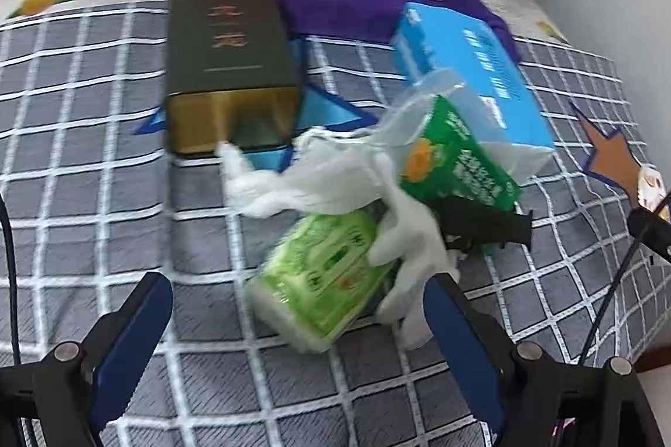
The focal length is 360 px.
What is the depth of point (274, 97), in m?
0.198
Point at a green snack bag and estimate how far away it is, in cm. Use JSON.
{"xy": [315, 282], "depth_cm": 17.1}
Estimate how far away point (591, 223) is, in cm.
24.1
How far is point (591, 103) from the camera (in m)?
0.367
